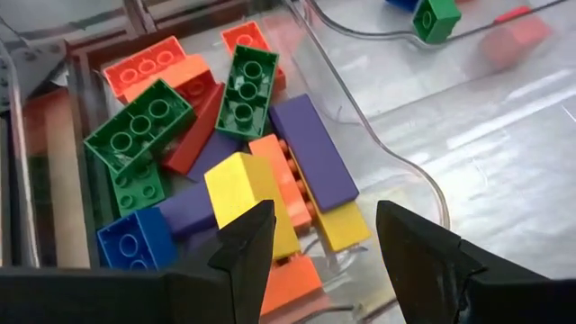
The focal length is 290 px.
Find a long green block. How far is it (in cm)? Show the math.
Location: (135, 135)
Edges: (104, 161), (180, 97)
Apparent span = sqrt((180 - 104)**2 + (161 - 97)**2) = 99 px
Physical span ~ 6.6 cm
Depth = focal length * physical span / apparent span = 290 * 6.6 / 99 = 19.3 cm
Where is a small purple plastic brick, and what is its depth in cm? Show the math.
Location: (297, 121)
Edges: (296, 161), (332, 142)
Apparent span = sqrt((332 - 296)**2 + (161 - 142)**2) = 41 px
Physical span ~ 2.6 cm
Depth = focal length * physical span / apparent span = 290 * 2.6 / 41 = 18.4 cm
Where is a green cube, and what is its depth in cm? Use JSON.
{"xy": [436, 17], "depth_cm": 23.6}
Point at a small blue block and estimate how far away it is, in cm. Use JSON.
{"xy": [135, 239], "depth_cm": 16.8}
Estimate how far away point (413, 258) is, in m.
0.076
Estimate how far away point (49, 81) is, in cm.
24.9
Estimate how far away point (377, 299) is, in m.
0.195
